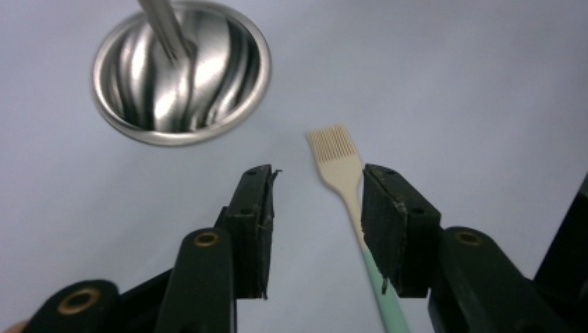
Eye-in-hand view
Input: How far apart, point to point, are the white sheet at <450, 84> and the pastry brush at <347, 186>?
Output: 12.8 cm.
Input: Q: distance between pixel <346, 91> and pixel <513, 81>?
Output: 14.1 cm.
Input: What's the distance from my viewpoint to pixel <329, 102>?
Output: 23.6 cm.
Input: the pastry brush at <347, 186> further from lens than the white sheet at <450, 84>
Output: Nope.
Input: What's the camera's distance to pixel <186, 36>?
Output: 24.1 cm.
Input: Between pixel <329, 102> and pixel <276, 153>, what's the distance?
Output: 6.0 cm.
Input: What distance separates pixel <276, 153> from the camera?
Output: 21.8 cm.
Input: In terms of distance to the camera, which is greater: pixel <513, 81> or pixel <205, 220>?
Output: Pixel <513, 81>.
